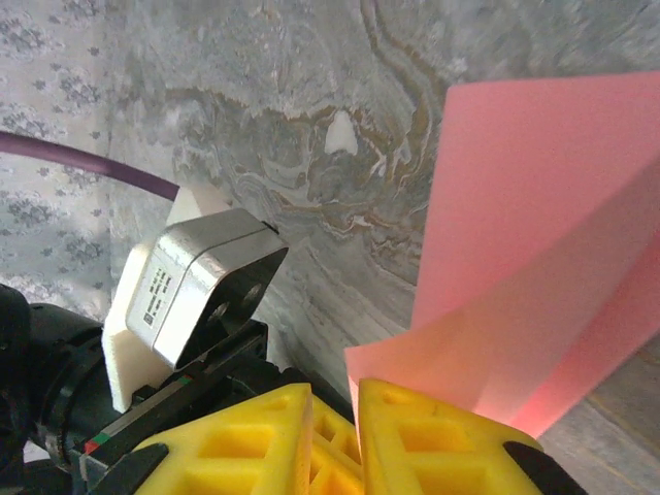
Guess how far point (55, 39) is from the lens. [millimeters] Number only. 540
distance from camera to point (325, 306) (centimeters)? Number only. 18.1
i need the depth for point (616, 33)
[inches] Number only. 3.5
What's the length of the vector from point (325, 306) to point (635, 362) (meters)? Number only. 0.116
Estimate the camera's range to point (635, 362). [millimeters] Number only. 89
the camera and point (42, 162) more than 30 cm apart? Yes
